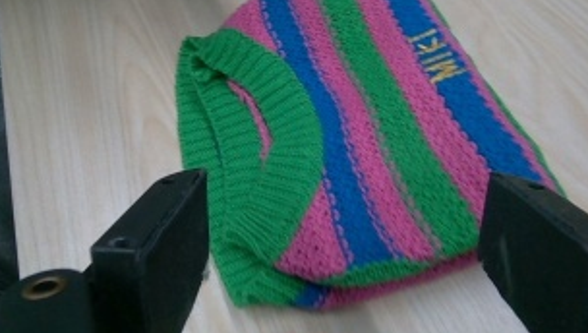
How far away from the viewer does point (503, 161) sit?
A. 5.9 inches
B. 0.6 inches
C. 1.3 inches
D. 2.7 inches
A
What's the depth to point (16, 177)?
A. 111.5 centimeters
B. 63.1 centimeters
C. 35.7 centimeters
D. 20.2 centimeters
D
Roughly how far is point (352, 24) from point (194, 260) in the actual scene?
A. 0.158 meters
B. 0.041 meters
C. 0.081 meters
A
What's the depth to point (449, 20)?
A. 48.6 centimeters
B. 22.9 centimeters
B
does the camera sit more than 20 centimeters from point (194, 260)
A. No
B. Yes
A
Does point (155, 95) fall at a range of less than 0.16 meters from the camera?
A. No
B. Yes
A
